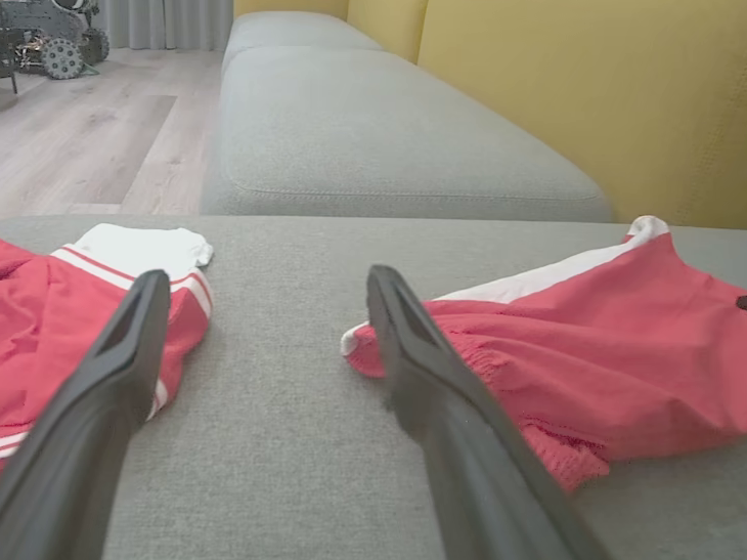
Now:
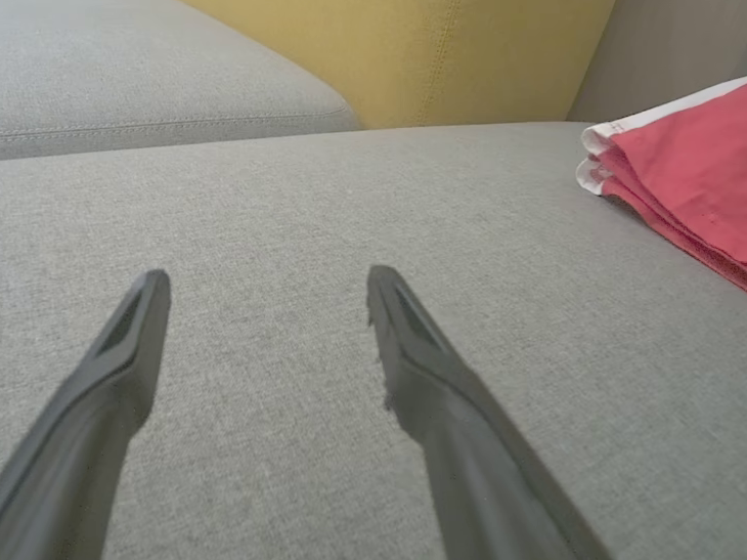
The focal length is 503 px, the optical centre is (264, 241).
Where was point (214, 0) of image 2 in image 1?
[466, 76]
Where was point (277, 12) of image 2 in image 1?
[534, 96]
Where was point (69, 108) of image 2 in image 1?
[361, 177]
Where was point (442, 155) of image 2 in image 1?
[699, 260]
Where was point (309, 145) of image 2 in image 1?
[571, 236]
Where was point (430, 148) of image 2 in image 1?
[687, 252]
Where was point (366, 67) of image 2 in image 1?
[625, 158]
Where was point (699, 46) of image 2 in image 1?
out of view
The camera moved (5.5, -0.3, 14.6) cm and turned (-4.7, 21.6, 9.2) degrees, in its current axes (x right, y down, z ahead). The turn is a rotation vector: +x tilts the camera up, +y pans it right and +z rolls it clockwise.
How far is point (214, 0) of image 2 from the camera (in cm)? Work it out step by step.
Match in image 1: (466, 76)
Lens distortion: small
Corrected for the turn = (466, 76) rotated by (4.7, -21.6, -9.2) degrees = (240, 27)
Disparity in y = 27 - 0 = 27 px
Pixels from centre = 27 - 241 = -214 px
Depth = (focal length × move down - pixels from centre × move ahead) / disparity = (503 × (-0.3) - (-214) × 14.6) / 27 = (-150.9 - (-3124.4)) / 27 = 2973.5 / 27 = 110.1 cm
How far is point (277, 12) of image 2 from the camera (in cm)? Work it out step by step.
Match in image 1: (534, 96)
Lens distortion: small
Corrected for the turn = (534, 96) rotated by (4.7, -21.6, -9.2) degrees = (301, 44)
Disparity in y = 44 - 12 = 32 px
Pixels from centre = 44 - 241 = -197 px
Depth = (focal length × move down - pixels from centre × move ahead) / disparity = (503 × (-0.3) - (-197) × 14.6) / 32 = (-150.9 - (-2876.2)) / 32 = 2725.3 / 32 = 85.2 cm
